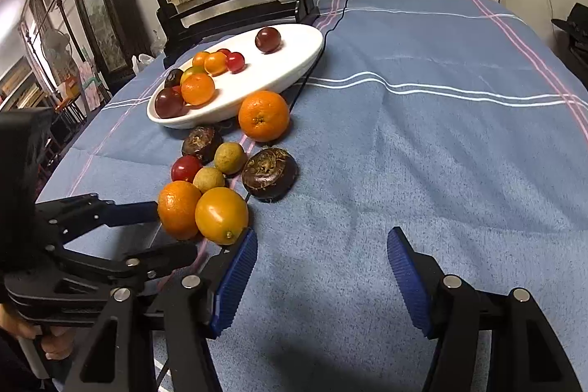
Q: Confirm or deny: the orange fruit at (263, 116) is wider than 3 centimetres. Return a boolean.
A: True
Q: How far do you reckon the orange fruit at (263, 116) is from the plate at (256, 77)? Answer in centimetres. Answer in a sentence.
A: The direct distance between the orange fruit at (263, 116) and the plate at (256, 77) works out to 13.6 centimetres.
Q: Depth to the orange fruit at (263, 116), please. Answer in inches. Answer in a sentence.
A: The orange fruit at (263, 116) lies at roughly 8.0 inches from the camera.
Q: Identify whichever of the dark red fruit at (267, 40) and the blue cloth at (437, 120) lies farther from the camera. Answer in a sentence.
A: Looking at the dark red fruit at (267, 40) and the blue cloth at (437, 120), the one further back is the dark red fruit.
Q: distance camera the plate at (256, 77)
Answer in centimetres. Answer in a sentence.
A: Looking through the camera, the plate at (256, 77) is about 30.9 centimetres away.
